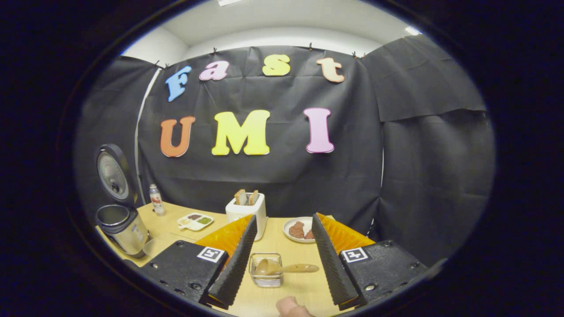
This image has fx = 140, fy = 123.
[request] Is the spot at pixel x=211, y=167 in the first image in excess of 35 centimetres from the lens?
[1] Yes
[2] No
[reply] [1] Yes
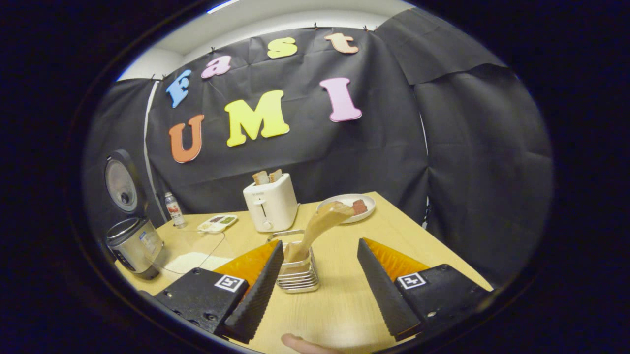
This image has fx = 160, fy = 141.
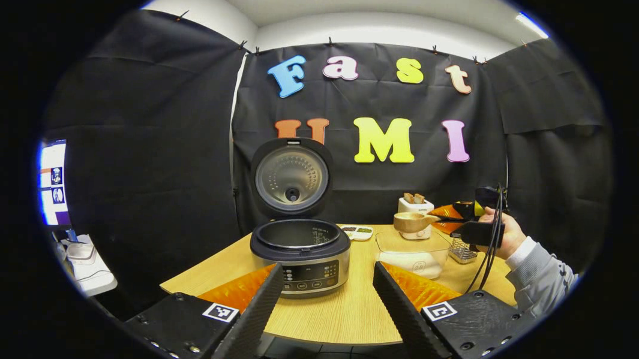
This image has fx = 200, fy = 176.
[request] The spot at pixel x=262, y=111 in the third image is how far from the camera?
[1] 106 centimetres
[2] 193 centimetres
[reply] [1] 106 centimetres
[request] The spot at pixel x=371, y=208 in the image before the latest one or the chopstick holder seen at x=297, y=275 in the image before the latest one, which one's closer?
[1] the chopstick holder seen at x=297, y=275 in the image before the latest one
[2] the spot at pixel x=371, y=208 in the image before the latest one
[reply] [1] the chopstick holder seen at x=297, y=275 in the image before the latest one
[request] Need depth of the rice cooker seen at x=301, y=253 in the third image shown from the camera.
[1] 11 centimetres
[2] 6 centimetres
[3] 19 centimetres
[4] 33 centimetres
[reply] [4] 33 centimetres
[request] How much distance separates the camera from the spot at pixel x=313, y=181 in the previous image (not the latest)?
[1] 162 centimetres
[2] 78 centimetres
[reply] [2] 78 centimetres
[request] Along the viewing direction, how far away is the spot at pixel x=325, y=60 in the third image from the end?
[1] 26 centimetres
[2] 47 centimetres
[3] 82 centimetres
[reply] [3] 82 centimetres
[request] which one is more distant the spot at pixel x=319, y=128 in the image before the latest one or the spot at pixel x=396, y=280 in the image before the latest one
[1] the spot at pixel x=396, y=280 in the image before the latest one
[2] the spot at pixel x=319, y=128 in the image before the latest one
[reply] [2] the spot at pixel x=319, y=128 in the image before the latest one
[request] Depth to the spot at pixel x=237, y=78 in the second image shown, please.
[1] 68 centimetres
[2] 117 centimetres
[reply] [1] 68 centimetres
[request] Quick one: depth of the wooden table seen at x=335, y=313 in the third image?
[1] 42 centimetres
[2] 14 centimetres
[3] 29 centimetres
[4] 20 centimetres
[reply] [3] 29 centimetres
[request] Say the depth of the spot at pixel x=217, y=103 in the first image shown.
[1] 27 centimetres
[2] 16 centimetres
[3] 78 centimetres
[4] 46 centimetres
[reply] [3] 78 centimetres
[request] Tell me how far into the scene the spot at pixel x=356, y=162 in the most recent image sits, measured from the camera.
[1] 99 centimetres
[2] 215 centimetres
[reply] [1] 99 centimetres
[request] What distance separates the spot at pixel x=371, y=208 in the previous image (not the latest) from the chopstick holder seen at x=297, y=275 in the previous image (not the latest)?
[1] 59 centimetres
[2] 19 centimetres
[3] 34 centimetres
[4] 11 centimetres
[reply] [3] 34 centimetres
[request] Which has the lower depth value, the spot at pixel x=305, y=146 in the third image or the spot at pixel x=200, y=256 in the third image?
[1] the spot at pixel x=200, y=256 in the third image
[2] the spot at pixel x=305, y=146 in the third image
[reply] [2] the spot at pixel x=305, y=146 in the third image
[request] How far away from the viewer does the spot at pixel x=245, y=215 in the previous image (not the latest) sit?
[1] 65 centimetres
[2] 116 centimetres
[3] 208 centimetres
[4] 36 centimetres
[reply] [1] 65 centimetres
